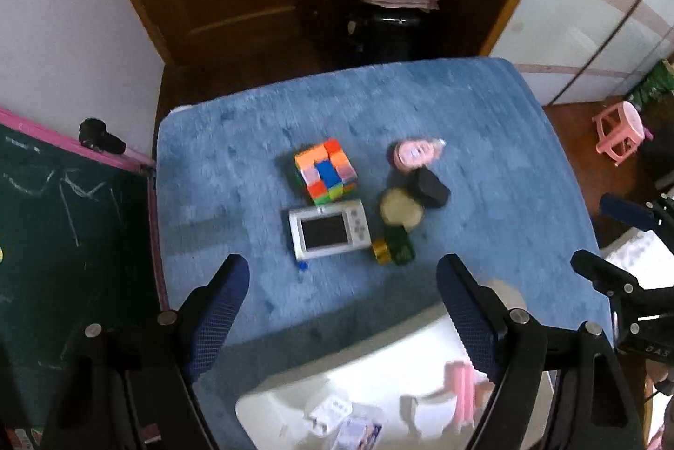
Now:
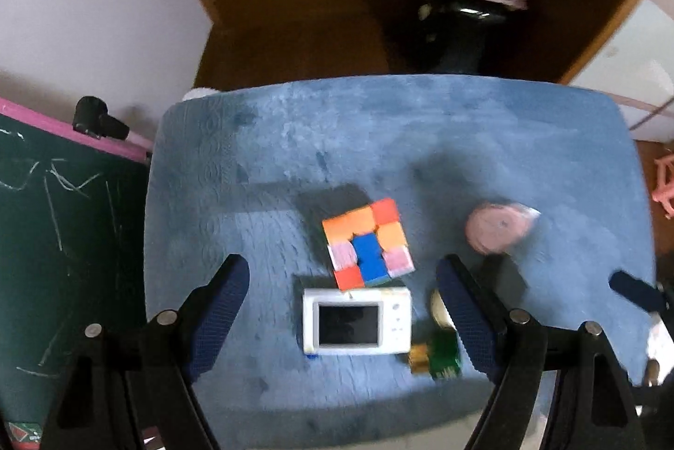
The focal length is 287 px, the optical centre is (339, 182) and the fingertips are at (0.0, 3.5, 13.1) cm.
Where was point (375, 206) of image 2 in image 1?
[326, 144]
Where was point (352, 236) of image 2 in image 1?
[314, 162]
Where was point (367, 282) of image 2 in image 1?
[329, 189]
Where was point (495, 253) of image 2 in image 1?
[414, 167]
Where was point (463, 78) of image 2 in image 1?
[376, 67]
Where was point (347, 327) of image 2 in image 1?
[324, 233]
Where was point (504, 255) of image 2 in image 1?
[423, 169]
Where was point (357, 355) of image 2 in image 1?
[335, 254]
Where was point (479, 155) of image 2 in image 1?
[395, 112]
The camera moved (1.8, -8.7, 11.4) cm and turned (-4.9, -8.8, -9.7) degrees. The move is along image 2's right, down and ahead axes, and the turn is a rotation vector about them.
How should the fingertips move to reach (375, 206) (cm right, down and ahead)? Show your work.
In image 1: (326, 144)
Lens distortion: small
Without the rotation = (326, 144) rotated by (4.9, 8.8, 9.7) degrees = (379, 120)
Shift in y = 120 - 206 = -86 px
Pixels from centre = 120 - 182 = -62 px
Depth = (focal length * move down - pixels from centre * move ahead) / shift = (287 * (-8.7) - (-62) * 11.4) / (-86) = (-2496.9 - (-706.8)) / (-86) = -1790.1 / (-86) = 20.8 cm
Right of the camera = (x - centre x) * depth / focal length = (375 - 339) * 20.8 / 287 = 2.6 cm
Down from the camera = (y - centre y) * depth / focal length = (206 - 182) * 20.8 / 287 = 1.7 cm
From the fingertips = (right, down, depth) - fingertips = (2.6, 1.7, 20.8) - (0.0, 3.5, 13.1) = (2.6, -1.8, 7.7) cm
Is that point where the fingertips would close? no
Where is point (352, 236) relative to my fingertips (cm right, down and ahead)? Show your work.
In image 1: (314, 162)
Lens distortion: small
Without the rotation = (314, 162) rotated by (4.9, 8.8, 9.7) degrees = (364, 137)
Shift in y = 137 - 236 = -99 px
Pixels from centre = 137 - 182 = -45 px
Depth = (focal length * move down - pixels from centre * move ahead) / shift = (287 * (-8.7) - (-45) * 11.4) / (-99) = (-2496.9 - (-513)) / (-99) = -1983.9 / (-99) = 20.0 cm
Right of the camera = (x - centre x) * depth / focal length = (352 - 339) * 20.0 / 287 = 0.9 cm
Down from the camera = (y - centre y) * depth / focal length = (236 - 182) * 20.0 / 287 = 3.8 cm
From the fingertips = (right, down, depth) - fingertips = (0.9, 3.8, 20.0) - (0.0, 3.5, 13.1) = (0.9, 0.3, 6.9) cm
Is that point where the fingertips would close? no
